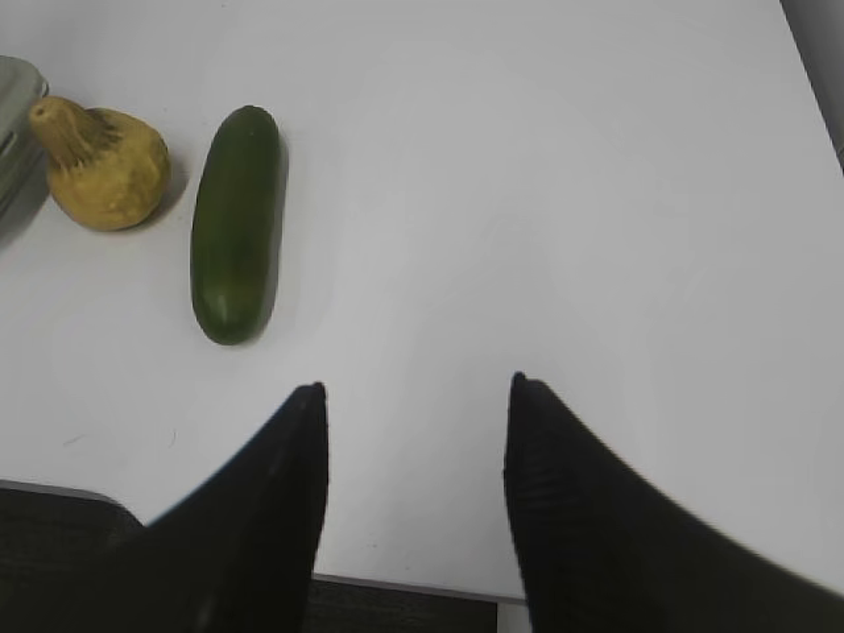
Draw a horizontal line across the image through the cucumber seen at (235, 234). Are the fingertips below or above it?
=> The fingertips appear below the cucumber seen at (235, 234) in the image.
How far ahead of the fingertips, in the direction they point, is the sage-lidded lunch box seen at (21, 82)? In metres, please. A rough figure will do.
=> Approximately 0.32 m.
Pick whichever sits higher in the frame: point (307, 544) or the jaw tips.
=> In the frame, the jaw tips appear higher than point (307, 544).
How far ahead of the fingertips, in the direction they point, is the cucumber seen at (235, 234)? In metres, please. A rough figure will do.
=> Approximately 0.25 m.
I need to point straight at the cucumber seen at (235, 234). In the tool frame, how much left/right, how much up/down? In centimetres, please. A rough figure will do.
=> Go 10 cm to the left and 5 cm down.
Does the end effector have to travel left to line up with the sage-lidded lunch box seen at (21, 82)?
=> Yep
